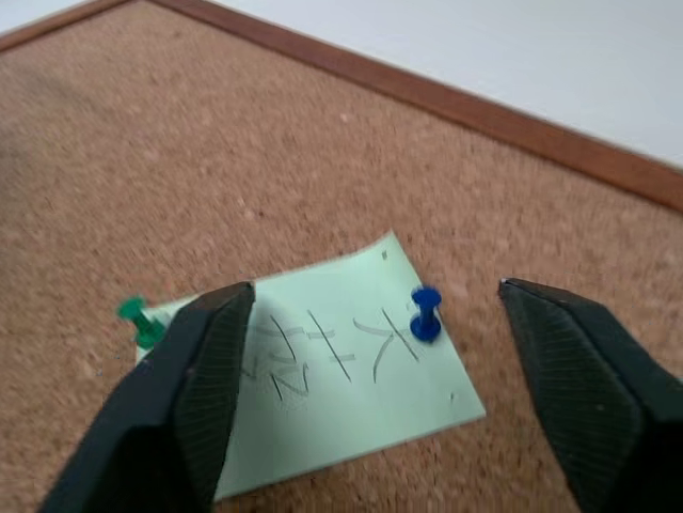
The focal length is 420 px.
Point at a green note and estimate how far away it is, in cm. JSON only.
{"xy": [332, 397], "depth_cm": 9.5}
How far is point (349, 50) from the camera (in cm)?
19.1
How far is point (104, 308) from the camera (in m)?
0.115
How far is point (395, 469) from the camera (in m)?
0.086
